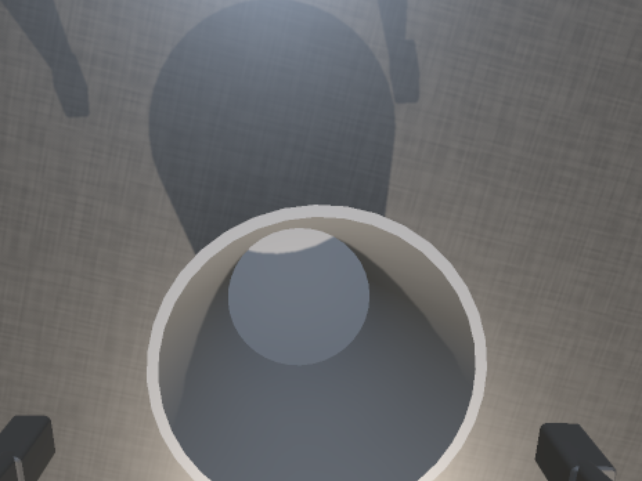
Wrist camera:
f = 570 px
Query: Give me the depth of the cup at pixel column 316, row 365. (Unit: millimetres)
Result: About 227 mm.
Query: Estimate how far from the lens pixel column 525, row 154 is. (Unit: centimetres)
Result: About 22.8 cm.
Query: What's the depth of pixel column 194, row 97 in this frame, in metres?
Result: About 0.212 m.
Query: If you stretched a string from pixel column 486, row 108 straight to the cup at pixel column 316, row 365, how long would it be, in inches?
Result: About 4.7 in.
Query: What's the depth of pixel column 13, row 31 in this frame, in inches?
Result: About 7.9 in.
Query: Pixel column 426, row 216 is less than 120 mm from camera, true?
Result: No.
